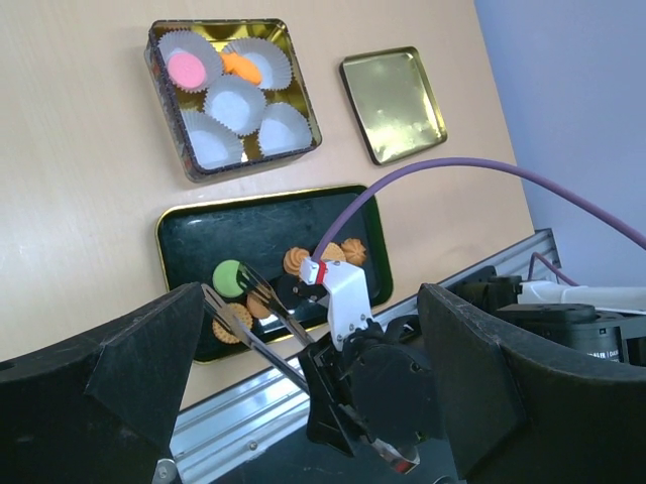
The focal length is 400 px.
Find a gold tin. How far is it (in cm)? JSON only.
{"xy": [303, 96], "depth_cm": 52.0}
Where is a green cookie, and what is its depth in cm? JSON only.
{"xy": [229, 275], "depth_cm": 47.9}
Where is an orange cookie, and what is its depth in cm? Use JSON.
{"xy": [240, 67], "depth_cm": 49.2}
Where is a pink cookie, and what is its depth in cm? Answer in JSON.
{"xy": [187, 69], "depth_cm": 46.5}
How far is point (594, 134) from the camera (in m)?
0.72
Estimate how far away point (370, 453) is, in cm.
57.2
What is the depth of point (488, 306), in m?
0.60
